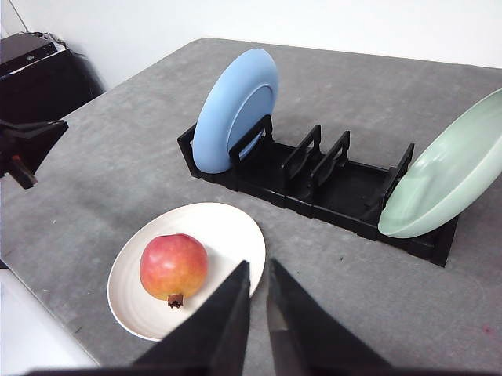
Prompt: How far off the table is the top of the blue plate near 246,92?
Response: About 18.6 centimetres.

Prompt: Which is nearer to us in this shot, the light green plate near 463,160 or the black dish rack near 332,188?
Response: The light green plate.

